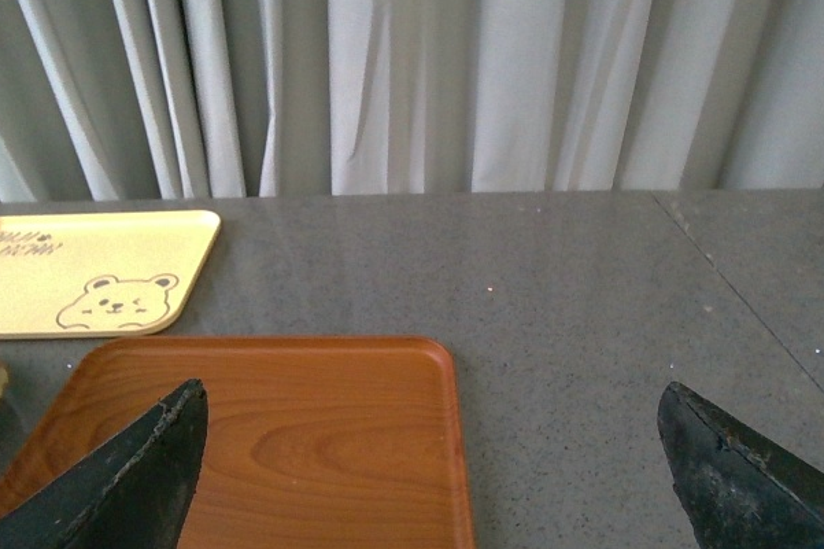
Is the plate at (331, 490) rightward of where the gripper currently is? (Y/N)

N

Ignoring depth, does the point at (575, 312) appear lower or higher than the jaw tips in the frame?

higher

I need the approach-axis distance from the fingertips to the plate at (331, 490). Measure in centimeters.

16 cm

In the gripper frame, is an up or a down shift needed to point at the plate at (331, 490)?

down

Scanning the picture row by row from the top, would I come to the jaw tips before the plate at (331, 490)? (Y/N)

Y

